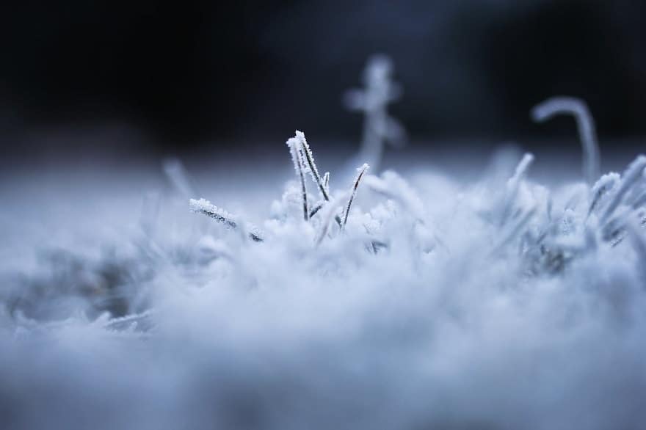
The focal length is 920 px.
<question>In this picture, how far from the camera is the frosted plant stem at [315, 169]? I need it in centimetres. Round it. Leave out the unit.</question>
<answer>24</answer>
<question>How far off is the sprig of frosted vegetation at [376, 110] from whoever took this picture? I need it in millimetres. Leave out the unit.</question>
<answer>362</answer>
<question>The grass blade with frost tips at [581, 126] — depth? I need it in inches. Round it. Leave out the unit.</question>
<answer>11</answer>
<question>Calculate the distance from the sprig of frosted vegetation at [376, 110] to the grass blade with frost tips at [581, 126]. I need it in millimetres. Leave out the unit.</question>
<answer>100</answer>
